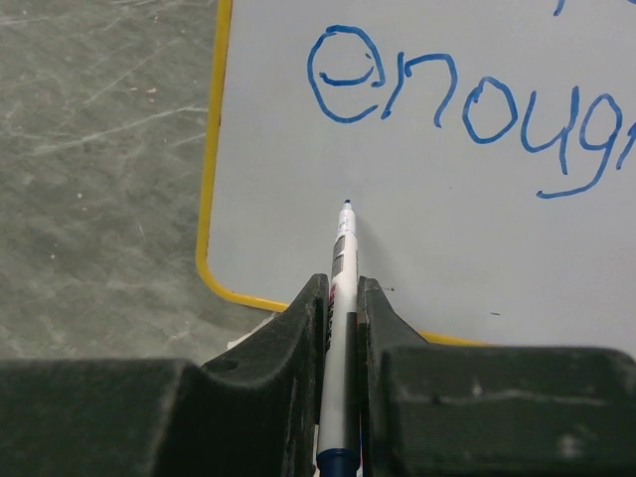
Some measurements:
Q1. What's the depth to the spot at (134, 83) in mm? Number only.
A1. 348

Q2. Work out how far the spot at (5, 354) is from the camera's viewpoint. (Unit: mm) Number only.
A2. 253

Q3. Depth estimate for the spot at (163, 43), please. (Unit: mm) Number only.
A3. 371

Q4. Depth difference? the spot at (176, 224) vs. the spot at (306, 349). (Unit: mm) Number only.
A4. 205

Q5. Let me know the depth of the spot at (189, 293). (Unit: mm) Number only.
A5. 278

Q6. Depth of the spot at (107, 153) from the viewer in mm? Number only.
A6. 318

